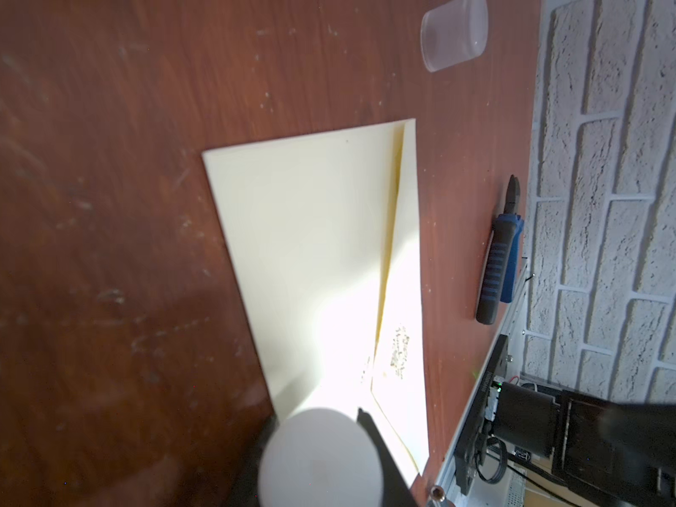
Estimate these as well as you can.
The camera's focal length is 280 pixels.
Along the camera's viewing axis, the glue stick at (320, 461) is 0.052 m out.
The z-distance from the camera to the surface at (513, 133) is 0.355 m.
A string stretched from the glue stick at (320, 461) to the surface at (513, 133) would measure 0.404 m.
Behind the surface at (284, 213), at a greater camera distance, sits the surface at (567, 200), by 0.420 m.
As for the surface at (485, 74) and the surface at (361, 50), the farther away is the surface at (485, 74).
The surface at (426, 306) has a depth from the camera of 0.193 m.
The surface at (419, 23) lies at roughly 0.150 m from the camera.
